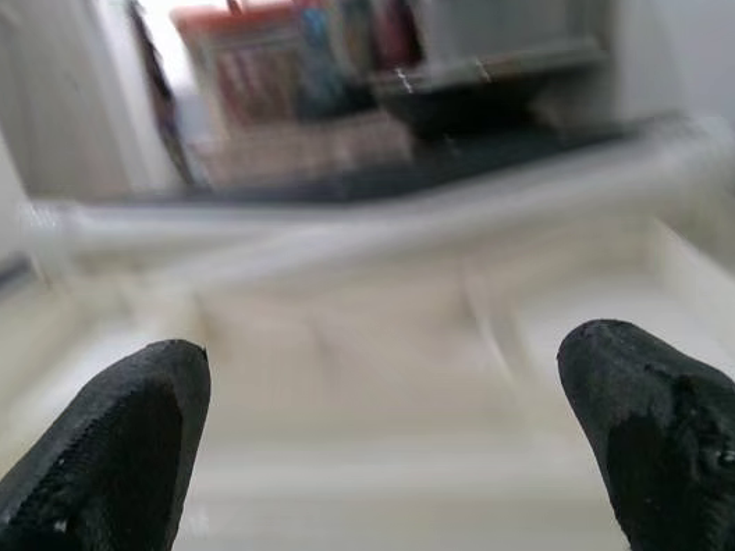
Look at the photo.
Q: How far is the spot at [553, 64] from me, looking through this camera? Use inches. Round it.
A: 38 inches or so.
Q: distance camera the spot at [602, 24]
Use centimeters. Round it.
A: Depth: 91 centimeters.
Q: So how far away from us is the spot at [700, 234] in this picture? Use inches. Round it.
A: The spot at [700, 234] sits about 13 inches away.
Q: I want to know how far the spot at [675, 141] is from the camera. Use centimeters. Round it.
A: It's roughly 33 centimeters from the lens.
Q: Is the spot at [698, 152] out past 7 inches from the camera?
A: Yes
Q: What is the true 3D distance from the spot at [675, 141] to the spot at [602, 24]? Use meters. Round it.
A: roughly 0.69 meters
